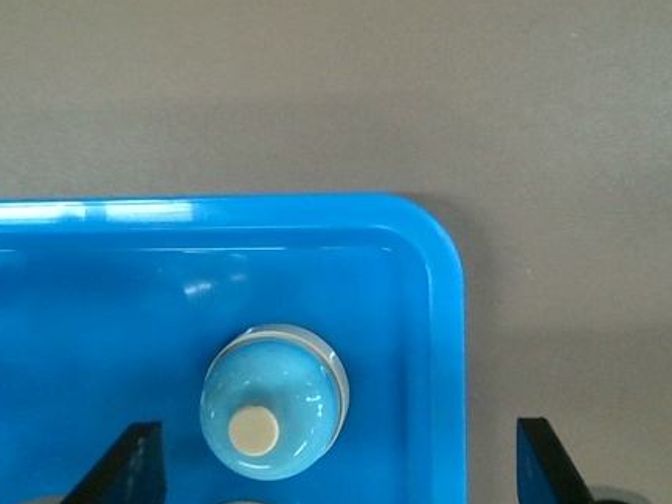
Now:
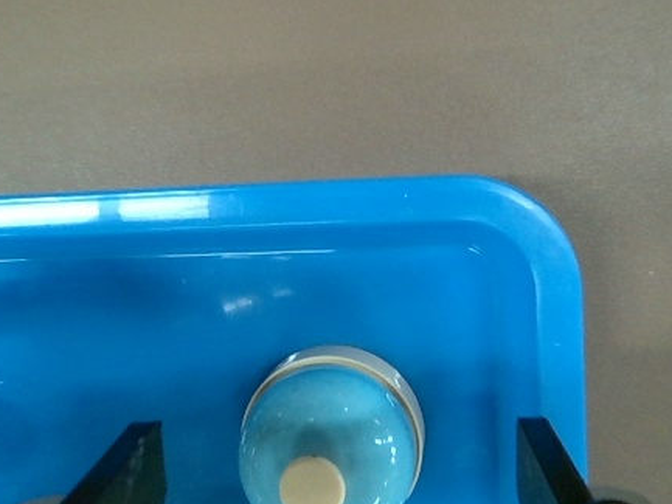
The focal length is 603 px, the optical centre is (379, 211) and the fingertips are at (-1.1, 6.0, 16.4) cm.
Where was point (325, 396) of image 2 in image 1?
[269, 362]
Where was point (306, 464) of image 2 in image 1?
[249, 411]
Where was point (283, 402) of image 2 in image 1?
[235, 366]
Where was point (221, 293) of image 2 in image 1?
[186, 281]
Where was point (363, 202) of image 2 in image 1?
[300, 212]
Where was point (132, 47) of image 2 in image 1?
[120, 79]
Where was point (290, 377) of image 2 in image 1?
[242, 347]
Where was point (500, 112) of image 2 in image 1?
[413, 141]
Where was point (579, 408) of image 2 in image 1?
[460, 375]
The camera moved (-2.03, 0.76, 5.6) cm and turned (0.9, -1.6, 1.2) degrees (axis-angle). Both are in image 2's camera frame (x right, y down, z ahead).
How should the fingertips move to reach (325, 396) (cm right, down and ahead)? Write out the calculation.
Match in image 1: (269, 362)
Lens distortion: small
With the camera's turn undone = (269, 362) rotated by (-0.9, 1.6, -1.2) degrees = (289, 373)
Parallax in x = 289 - 325 = -36 px
Pixels from centre = 289 - 379 = -90 px
Depth = (focal length * move right - pixels from centre * move ahead) / parallax = (603 * (-2.03) - (-90) * 5.6) / (-36) = (-1224.09 - (-504)) / (-36) = -720.09 / (-36) = 20.0 cm
Right of the camera = (x - centre x) * depth / focal length = (325 - 379) * 20.0 / 603 = -1.8 cm
Down from the camera = (y - centre y) * depth / focal length = (396 - 211) * 20.0 / 603 = 6.1 cm
Offset = (right, down, depth) - fingertips = (-1.8, 6.1, 20.0) - (-1.1, 6.0, 16.4) = (-0.7, 0.1, 3.6) cm
Between the fingers? no
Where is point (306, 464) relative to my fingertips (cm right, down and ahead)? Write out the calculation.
Match in image 1: (249, 411)
Lens distortion: small
With the camera's turn undone = (249, 411) rotated by (-0.9, 1.6, -1.2) degrees = (270, 423)
Parallax in y = 423 - 464 = -41 px
Pixels from centre = 423 - 211 = 212 px
Depth = (focal length * move down - pixels from centre * move ahead) / parallax = (603 * 0.76 - 212 * 5.6) / (-41) = (458.28 - 1187.2) / (-41) = -728.92 / (-41) = 17.8 cm
Right of the camera = (x - centre x) * depth / focal length = (306 - 379) * 17.8 / 603 = -2.2 cm
Down from the camera = (y - centre y) * depth / focal length = (464 - 211) * 17.8 / 603 = 7.5 cm
Offset = (right, down, depth) - fingertips = (-2.2, 7.5, 17.8) - (-1.1, 6.0, 16.4) = (-1.1, 1.5, 1.4) cm
Between the fingers? maybe
